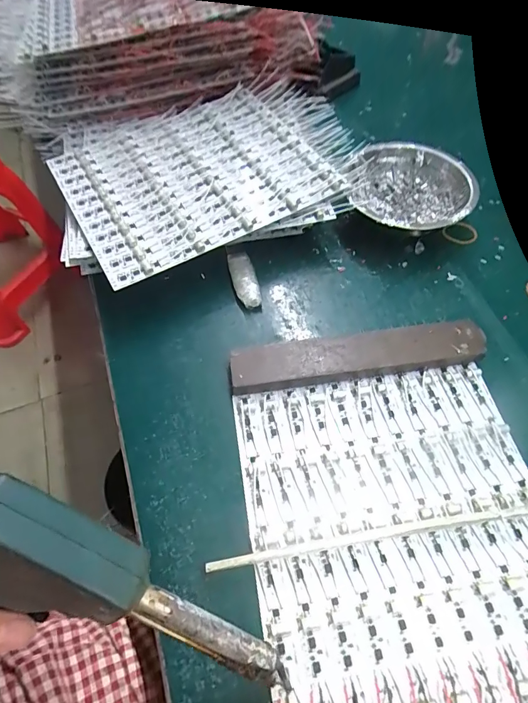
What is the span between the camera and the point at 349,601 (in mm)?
238

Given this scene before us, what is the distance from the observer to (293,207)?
1.154ft

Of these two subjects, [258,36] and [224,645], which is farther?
[258,36]

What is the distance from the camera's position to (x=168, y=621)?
183 millimetres

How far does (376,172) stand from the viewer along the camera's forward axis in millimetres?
418

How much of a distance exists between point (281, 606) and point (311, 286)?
0.251 m

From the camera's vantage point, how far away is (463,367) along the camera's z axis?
0.317m

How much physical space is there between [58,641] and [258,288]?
0.317 metres

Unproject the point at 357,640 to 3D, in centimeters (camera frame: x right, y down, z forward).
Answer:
(5.4, 16.6, 22.8)

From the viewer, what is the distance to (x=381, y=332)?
323 millimetres

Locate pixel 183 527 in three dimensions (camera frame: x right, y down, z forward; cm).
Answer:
(-5.3, 11.7, 26.2)

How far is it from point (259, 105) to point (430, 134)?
220mm

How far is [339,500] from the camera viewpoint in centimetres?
26.8

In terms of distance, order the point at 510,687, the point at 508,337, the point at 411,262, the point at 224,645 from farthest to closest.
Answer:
1. the point at 411,262
2. the point at 508,337
3. the point at 510,687
4. the point at 224,645

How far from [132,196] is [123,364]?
0.160 metres

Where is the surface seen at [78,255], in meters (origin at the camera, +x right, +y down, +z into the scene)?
(-0.165, -0.085, 0.354)

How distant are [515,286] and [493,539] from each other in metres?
0.225

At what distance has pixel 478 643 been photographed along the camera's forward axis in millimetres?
227

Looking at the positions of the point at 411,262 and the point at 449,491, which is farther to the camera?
the point at 411,262

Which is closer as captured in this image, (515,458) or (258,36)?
(515,458)

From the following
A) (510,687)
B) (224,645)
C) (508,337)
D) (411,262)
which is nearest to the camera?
(224,645)

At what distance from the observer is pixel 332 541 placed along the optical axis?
0.245 metres

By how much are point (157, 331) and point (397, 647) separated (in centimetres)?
28.9
